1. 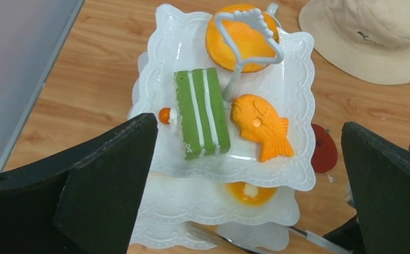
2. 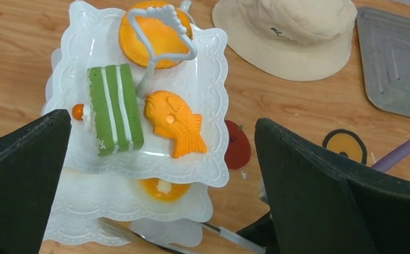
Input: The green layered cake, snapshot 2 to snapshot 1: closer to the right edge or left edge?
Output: right edge
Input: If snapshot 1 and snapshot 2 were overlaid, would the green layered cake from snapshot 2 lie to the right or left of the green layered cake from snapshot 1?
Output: left
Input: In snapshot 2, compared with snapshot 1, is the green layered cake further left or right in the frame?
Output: left
